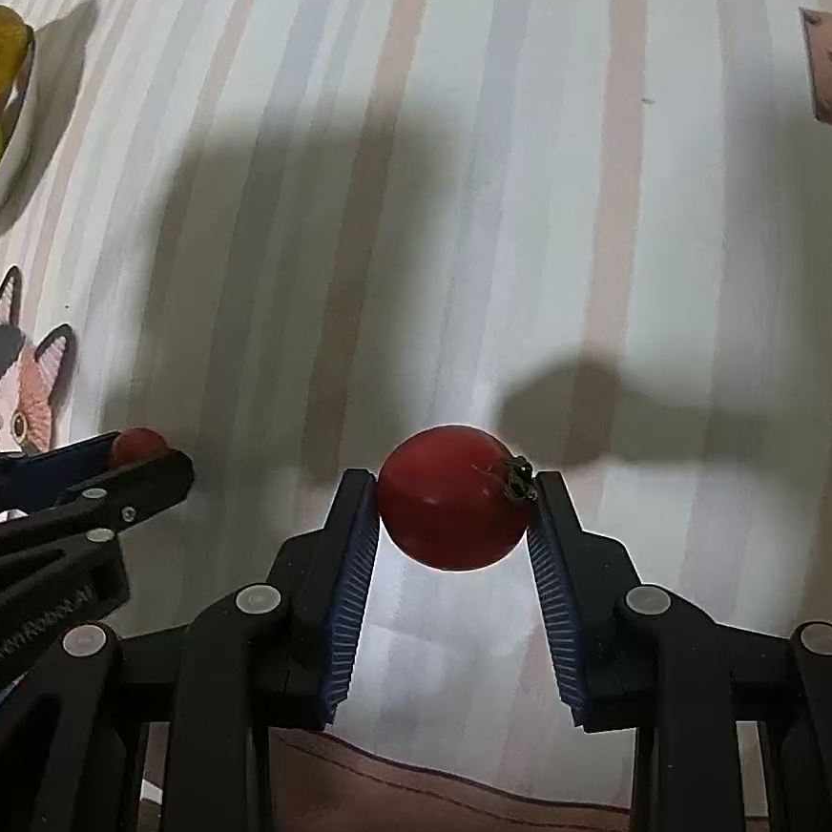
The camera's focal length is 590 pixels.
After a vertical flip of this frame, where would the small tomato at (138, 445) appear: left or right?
left
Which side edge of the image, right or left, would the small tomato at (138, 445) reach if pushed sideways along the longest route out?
right
